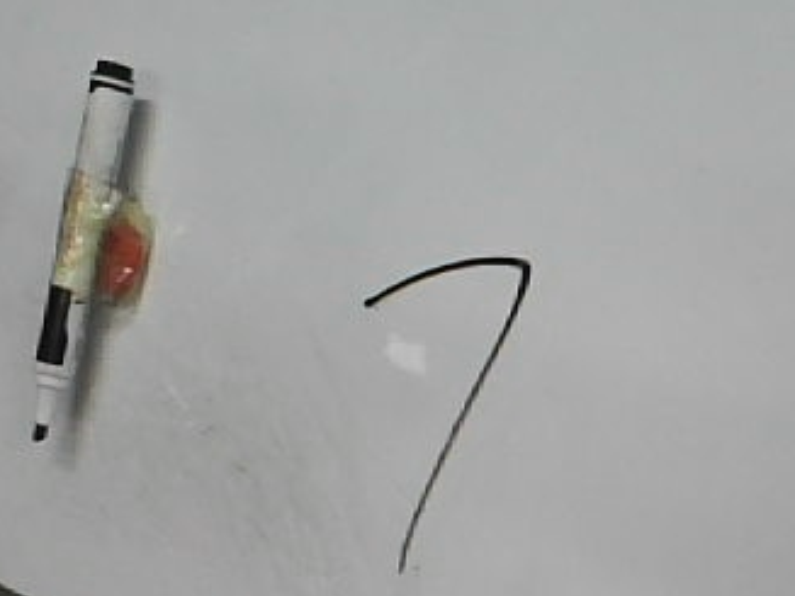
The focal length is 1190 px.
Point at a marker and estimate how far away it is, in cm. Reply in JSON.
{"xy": [110, 91], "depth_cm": 42.0}
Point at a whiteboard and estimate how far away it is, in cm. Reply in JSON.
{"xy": [774, 555], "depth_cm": 31.7}
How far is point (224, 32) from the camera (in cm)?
41.8
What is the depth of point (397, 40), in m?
0.382
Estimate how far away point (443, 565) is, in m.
0.370
